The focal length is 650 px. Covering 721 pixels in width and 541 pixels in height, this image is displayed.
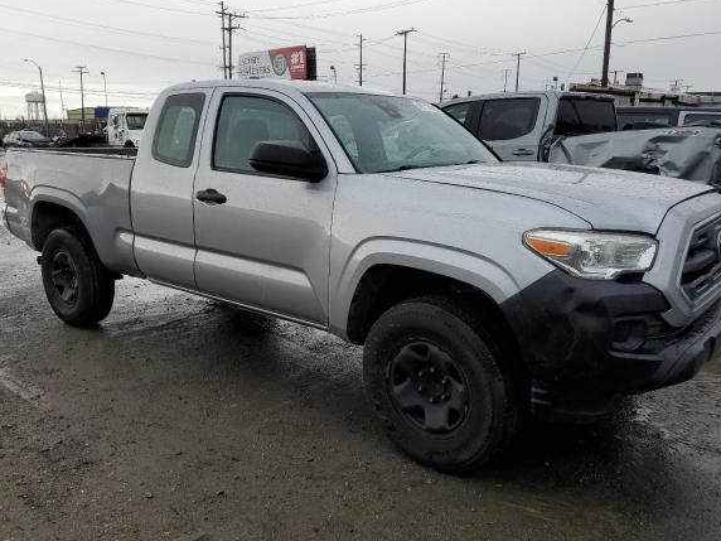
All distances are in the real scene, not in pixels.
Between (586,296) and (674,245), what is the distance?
480mm

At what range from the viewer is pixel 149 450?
335 cm

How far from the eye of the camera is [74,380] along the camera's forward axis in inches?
167

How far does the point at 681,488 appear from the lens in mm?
3002

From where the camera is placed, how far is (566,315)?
2.58 m

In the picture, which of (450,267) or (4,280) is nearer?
(450,267)

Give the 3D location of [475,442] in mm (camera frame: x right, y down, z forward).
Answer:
(519, 770, 2943)

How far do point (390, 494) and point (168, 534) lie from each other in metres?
0.96

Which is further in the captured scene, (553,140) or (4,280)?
(553,140)

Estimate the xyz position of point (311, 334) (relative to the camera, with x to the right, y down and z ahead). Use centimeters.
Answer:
(-39, 52, 529)

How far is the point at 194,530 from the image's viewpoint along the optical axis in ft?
8.88

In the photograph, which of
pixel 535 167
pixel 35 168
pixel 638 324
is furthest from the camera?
pixel 35 168

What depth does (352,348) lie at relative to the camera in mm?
4996

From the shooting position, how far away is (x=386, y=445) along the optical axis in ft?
11.3

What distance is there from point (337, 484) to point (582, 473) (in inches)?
46.6

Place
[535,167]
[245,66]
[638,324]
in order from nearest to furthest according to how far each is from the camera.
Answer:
[638,324], [535,167], [245,66]

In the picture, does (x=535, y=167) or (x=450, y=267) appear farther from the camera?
(x=535, y=167)

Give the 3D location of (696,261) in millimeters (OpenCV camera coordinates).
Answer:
(1487, -40, 2882)

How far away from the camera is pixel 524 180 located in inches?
124

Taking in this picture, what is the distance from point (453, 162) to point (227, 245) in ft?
4.72

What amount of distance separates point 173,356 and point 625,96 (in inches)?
790

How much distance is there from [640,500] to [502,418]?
733mm

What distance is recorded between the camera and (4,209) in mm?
5876
